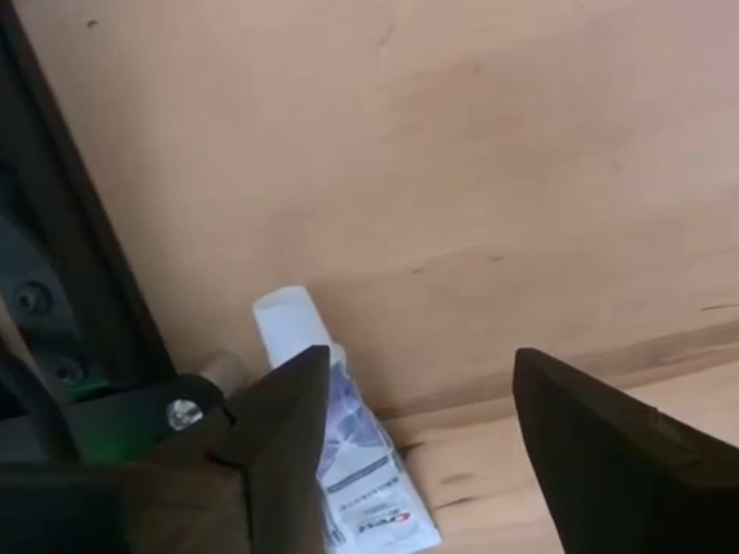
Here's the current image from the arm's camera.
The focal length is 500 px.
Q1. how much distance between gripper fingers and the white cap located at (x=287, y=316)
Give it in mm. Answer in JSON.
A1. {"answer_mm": 43}

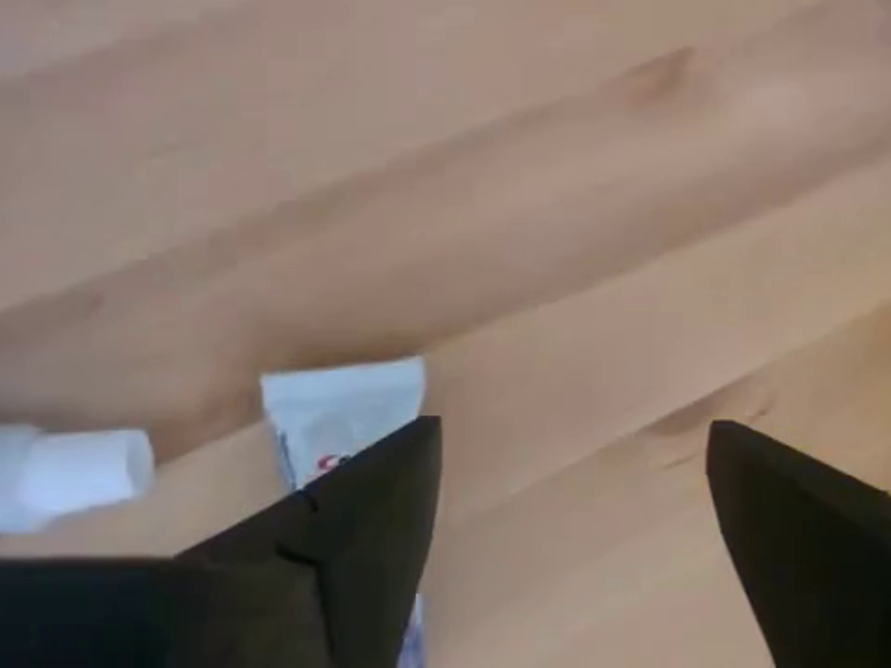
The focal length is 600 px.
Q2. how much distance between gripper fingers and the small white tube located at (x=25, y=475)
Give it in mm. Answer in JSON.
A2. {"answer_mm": 115}

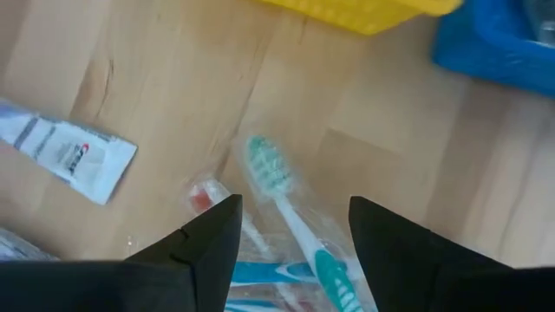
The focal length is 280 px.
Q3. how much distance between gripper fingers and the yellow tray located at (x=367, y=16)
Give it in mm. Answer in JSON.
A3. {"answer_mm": 89}

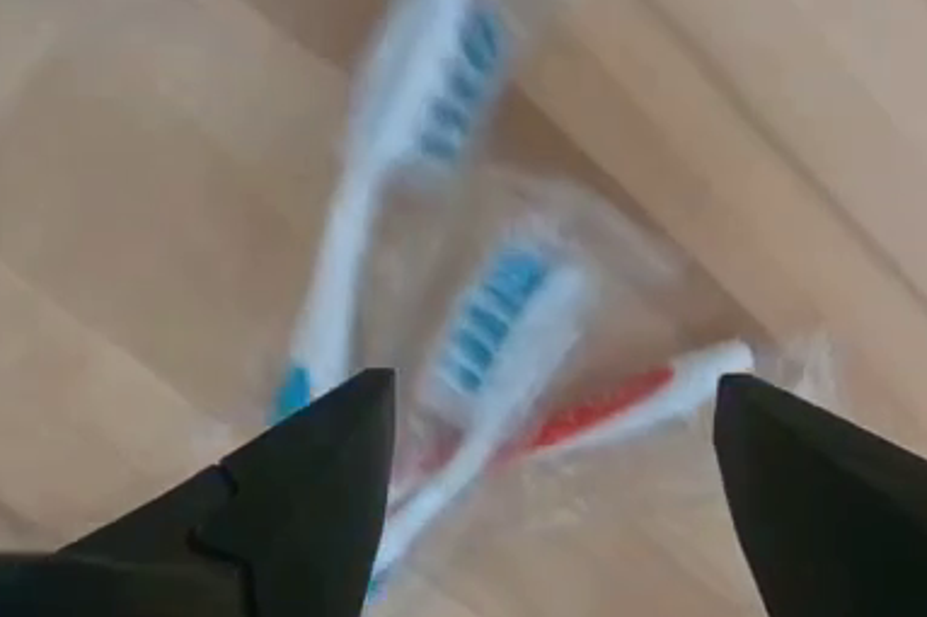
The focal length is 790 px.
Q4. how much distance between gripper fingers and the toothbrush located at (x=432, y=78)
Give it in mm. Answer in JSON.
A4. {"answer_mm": 64}

